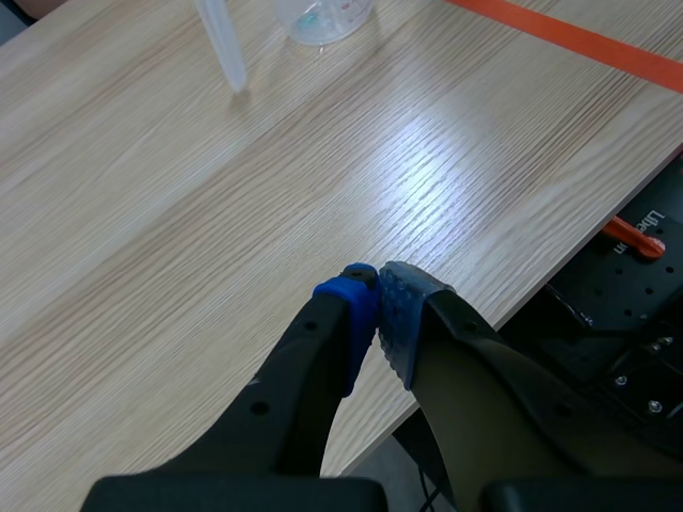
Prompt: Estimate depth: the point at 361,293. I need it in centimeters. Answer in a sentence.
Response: Seen from the camera, the point at 361,293 lies at a depth of 10.1 cm.

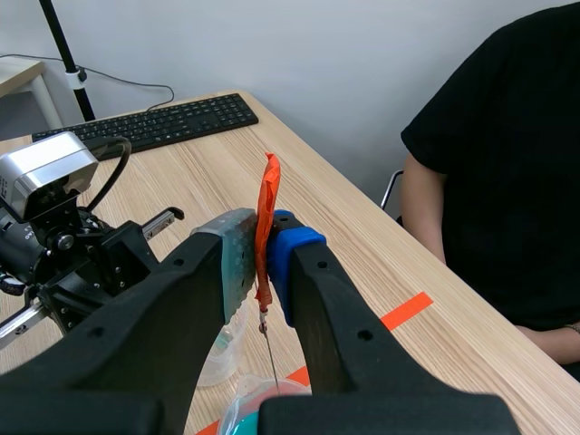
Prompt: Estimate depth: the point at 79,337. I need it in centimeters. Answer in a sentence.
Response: Seen from the camera, the point at 79,337 lies at a depth of 6.2 cm.

